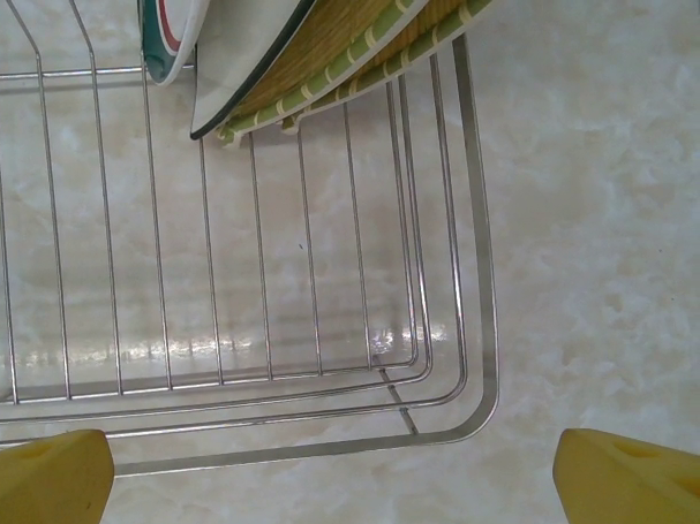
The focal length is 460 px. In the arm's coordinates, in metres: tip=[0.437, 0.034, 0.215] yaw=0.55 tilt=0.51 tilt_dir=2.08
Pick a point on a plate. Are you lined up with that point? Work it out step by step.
Plate: pixel (160, 29)
Spot straight below the gripper: (323, 355)
Offset right in the image ≈ -0.092 m
Offset up in the image ≈ 0.187 m
Image right, in the arm's axes = (cos(yaw), sin(yaw)) = (cos(0.55), sin(0.55)) = (0.853, 0.523)
Image up, in the arm's axes = (-sin(yaw), cos(yaw)) = (-0.523, 0.853)
Move = offset right × image right + offset up × image up = -0.092 × (0.853, 0.523) + 0.187 × (-0.523, 0.853) = (-0.176, 0.111) m
Target = tip + move = (0.437, 0.034) + (-0.176, 0.111) = (0.261, 0.145) m
Length of the move = √((-0.176)² + 0.111²) = 0.208 m
Lined up (within 0.02 m)? 0.208 ≥ 0.02, so no
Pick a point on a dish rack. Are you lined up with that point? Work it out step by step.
Dish rack: pixel (301, 348)
Spot straight below the gripper: (323, 355)
Offset right in the image ≈ -0.015 m
Offset up in the image ≈ 0.004 m
Image right, in the arm's axes = (cos(yaw), sin(yaw)) = (cos(0.55), sin(0.55)) = (0.853, 0.523)
Image up, in the arm's axes = (-sin(yaw), cos(yaw)) = (-0.523, 0.853)
Move = offset right × image right + offset up × image up = -0.015 × (0.853, 0.523) + 0.004 × (-0.523, 0.853) = (-0.015, -0.004) m
Target = tip + move = (0.437, 0.034) + (-0.015, -0.004) = (0.422, 0.030) m
Length of the move = √((-0.015)² + (-0.004)²) = 0.016 m
Lined up (within 0.02 m)? 0.016 < 0.02, so yes
